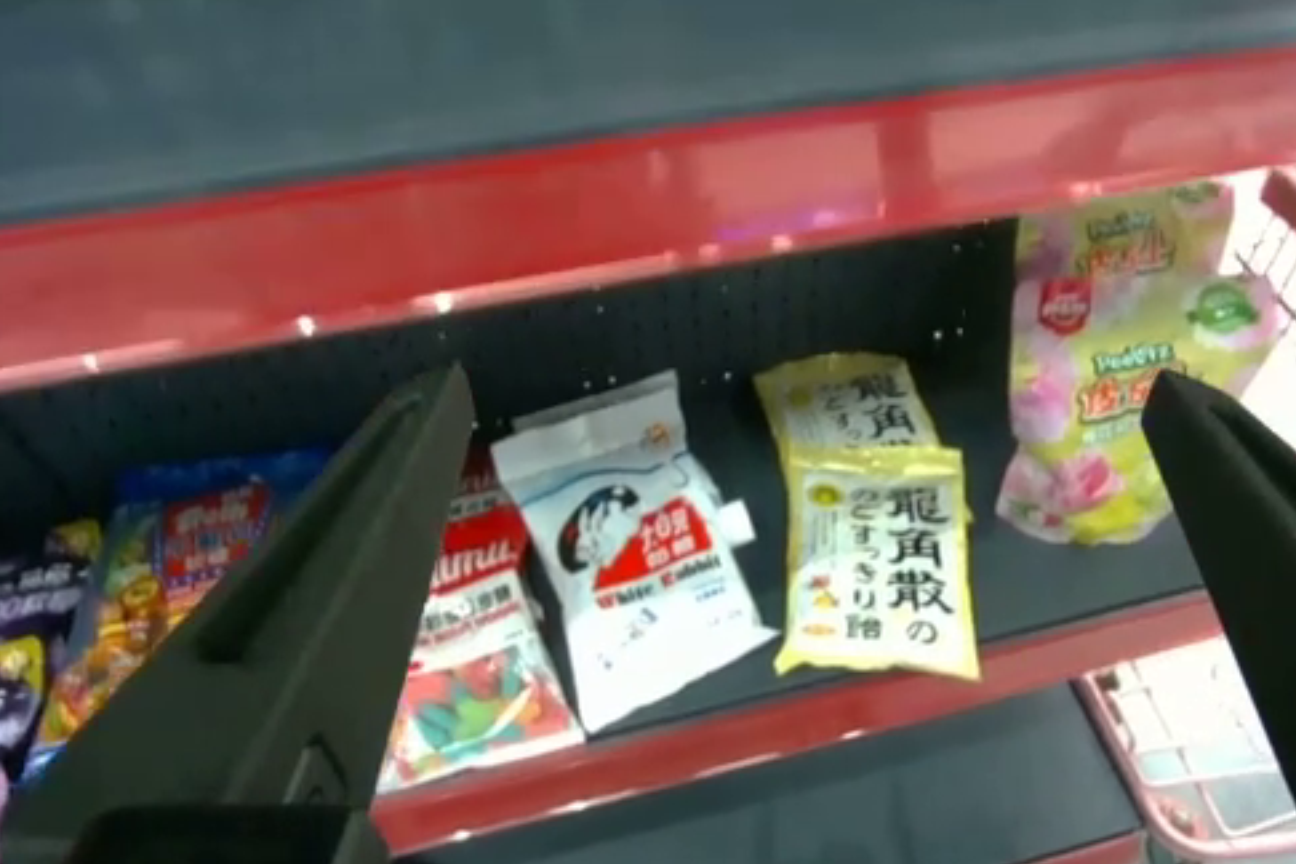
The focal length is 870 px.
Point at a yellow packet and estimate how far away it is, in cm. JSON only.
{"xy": [876, 569], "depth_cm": 60.5}
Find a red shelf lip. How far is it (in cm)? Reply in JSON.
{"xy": [46, 302], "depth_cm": 22.8}
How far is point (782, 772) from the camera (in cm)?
92.2
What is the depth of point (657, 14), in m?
0.29
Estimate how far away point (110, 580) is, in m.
0.59
